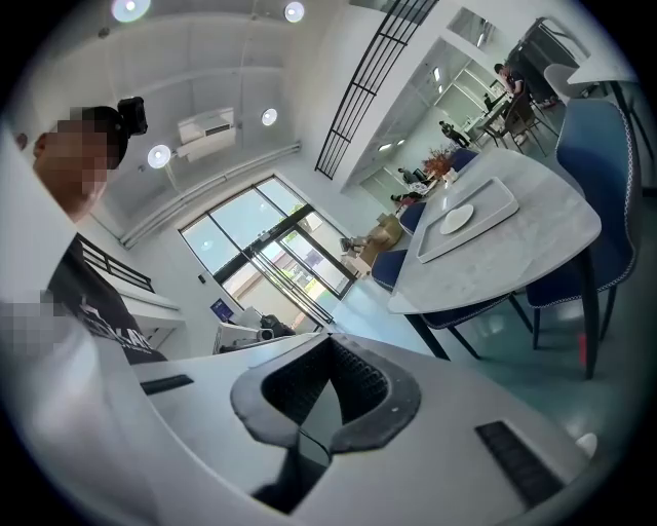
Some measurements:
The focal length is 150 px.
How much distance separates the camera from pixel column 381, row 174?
Approx. 6.05 m.

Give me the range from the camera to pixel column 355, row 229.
Approx. 4.92 m.

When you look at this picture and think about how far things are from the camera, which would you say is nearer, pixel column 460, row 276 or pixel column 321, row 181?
Pixel column 460, row 276.

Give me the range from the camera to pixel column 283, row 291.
Approx. 3.72 m.

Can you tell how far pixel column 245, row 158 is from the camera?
Approx. 4.09 m.

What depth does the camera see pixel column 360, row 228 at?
Approx. 5.00 m.

